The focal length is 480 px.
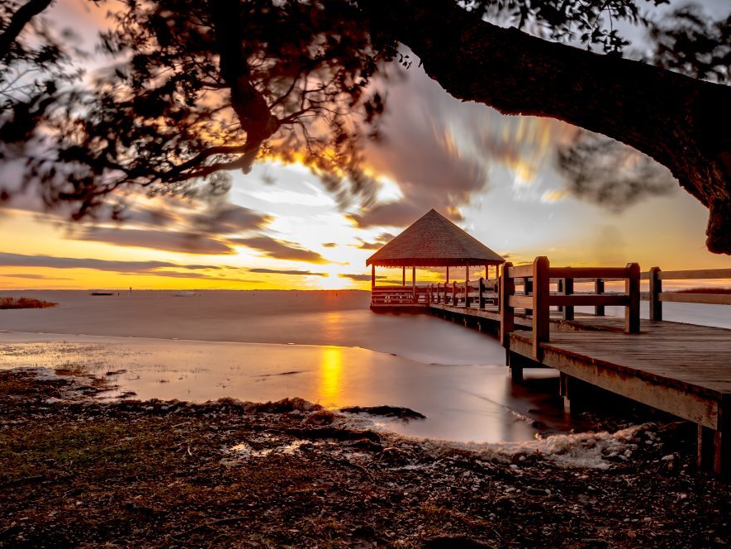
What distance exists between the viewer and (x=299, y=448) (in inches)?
205

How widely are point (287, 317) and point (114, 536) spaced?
149ft

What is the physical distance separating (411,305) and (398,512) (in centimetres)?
3151

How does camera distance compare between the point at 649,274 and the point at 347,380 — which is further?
the point at 347,380

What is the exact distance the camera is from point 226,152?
4675mm

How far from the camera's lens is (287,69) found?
477 cm

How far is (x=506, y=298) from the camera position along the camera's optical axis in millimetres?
9637

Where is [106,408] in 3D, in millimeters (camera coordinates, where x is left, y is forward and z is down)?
(3792, 7035, 1954)

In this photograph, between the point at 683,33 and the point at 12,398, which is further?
the point at 12,398

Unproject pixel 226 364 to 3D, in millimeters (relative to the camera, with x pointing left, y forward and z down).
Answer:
(4327, 15043, 2774)

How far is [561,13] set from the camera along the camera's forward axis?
4.29 m

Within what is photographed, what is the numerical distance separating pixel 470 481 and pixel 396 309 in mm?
31692

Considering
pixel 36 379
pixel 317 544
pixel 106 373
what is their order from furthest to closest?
pixel 106 373, pixel 36 379, pixel 317 544

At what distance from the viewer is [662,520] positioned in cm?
350

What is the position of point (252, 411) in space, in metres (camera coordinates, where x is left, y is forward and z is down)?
(1.64, 7.01, 1.96)

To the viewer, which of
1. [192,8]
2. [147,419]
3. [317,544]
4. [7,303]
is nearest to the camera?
[317,544]

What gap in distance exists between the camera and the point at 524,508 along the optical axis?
3.67 metres

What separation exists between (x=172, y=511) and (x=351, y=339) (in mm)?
20755

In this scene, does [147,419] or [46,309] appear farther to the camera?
[46,309]

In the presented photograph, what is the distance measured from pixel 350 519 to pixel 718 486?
3001 millimetres

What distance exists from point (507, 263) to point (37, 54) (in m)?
8.28

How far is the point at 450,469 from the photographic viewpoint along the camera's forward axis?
4.54 meters

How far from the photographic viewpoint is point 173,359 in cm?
1605
